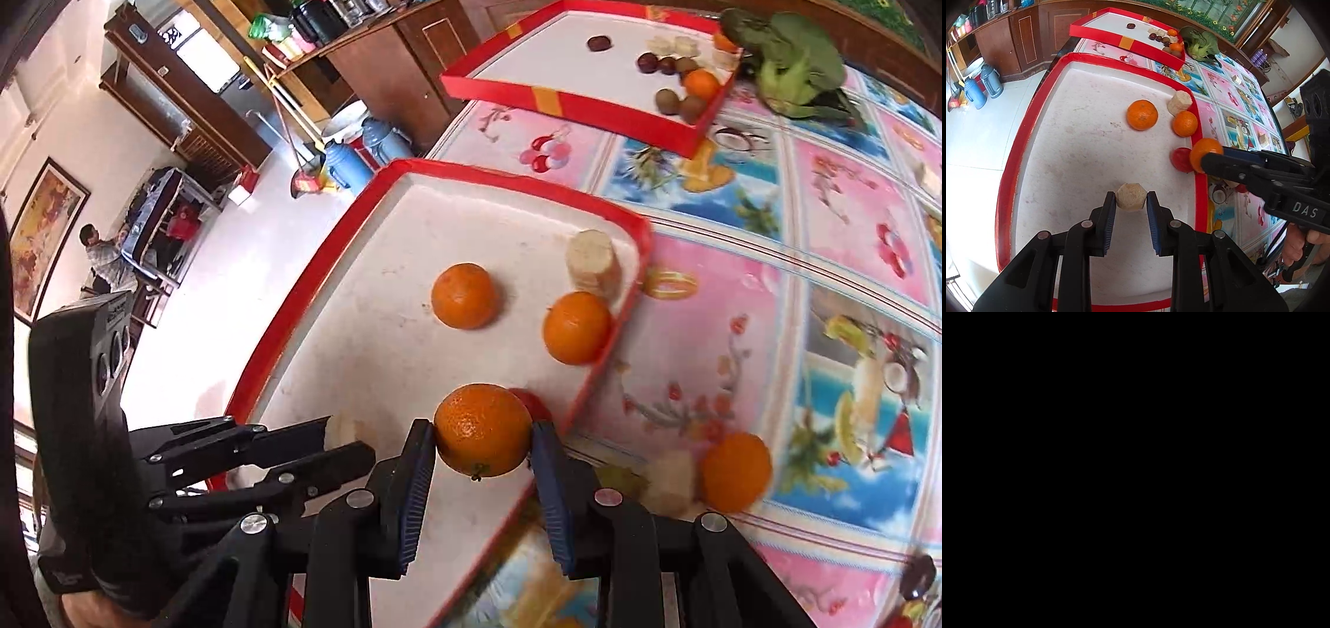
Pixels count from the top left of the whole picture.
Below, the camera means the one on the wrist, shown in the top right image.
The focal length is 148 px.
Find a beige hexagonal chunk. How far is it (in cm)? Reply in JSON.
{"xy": [1131, 197], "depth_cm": 11.3}
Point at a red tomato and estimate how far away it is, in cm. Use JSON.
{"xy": [1180, 160], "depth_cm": 16.3}
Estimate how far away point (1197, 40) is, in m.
0.271
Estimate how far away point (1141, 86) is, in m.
0.214
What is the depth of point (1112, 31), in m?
0.266
